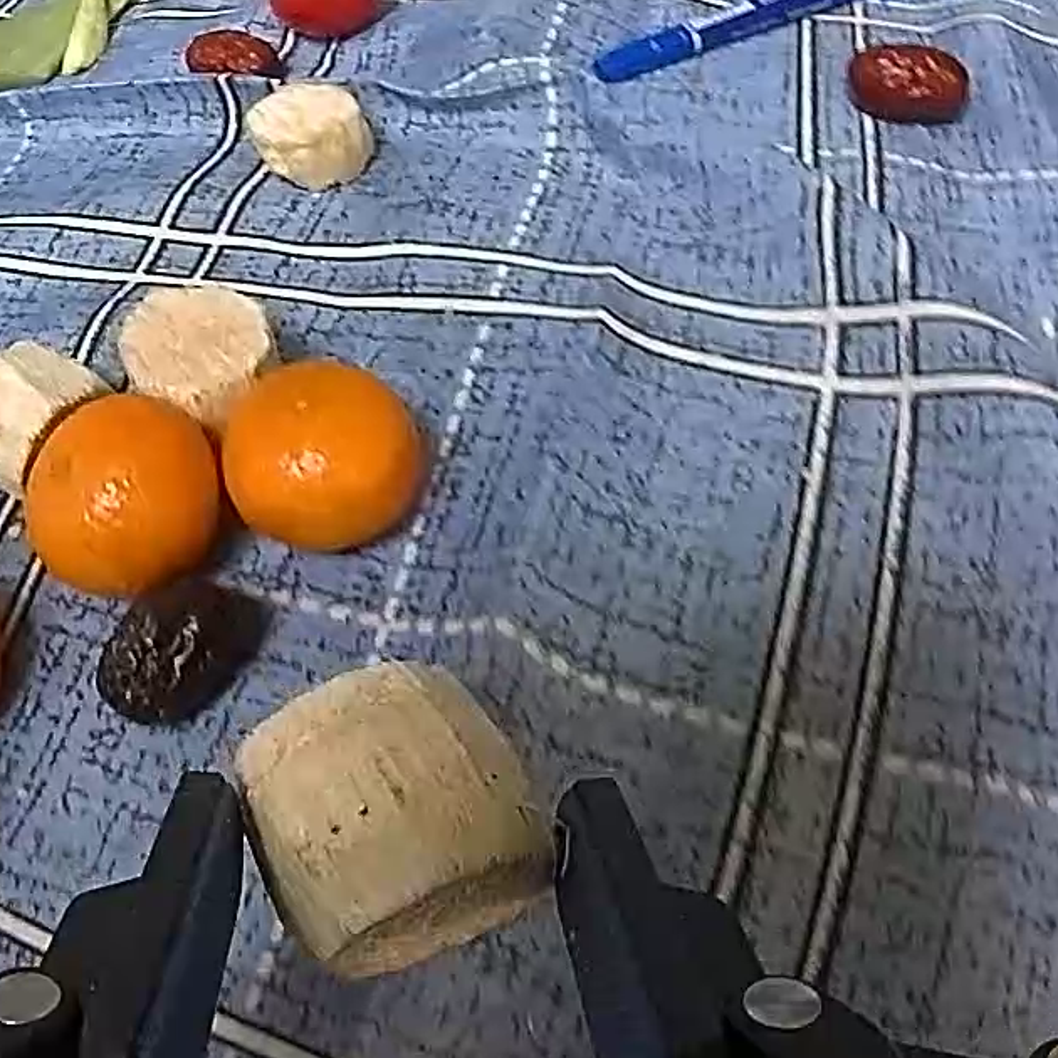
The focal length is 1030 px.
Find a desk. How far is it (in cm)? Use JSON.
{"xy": [995, 551], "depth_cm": 15.3}
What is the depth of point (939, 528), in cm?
15.9
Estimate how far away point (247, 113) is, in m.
0.26
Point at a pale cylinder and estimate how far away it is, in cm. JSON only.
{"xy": [388, 835], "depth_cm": 10.9}
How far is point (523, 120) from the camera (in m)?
0.23
